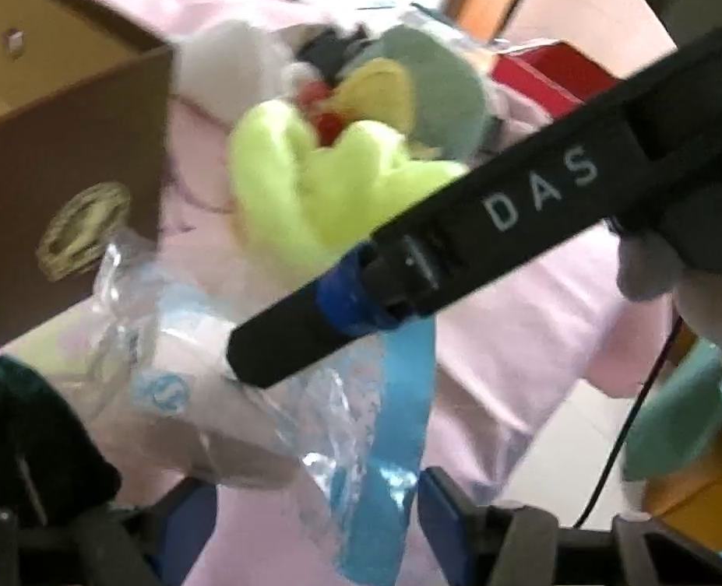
Prompt: the camera and pixel 713,100 more than 0.2m apart? Reply YES or NO.
Response: NO.

Prompt: How far back from the lens is pixel 686,99?
Response: 0.089m.

Prompt: I'm wondering how far pixel 568,561 is from pixel 234,121.
Response: 0.330m.

Prompt: State how much farther from the camera pixel 276,131 is than pixel 568,561.
Response: 0.172m.

Prompt: I need the actual distance from pixel 276,131 to pixel 449,459, not the on-screen one.
Response: 0.169m.

Prompt: What's the camera depth reading for pixel 484,347?
Response: 0.308m.

Prompt: Estimate the distance that separates pixel 484,347 and pixel 686,99.
Response: 0.229m.

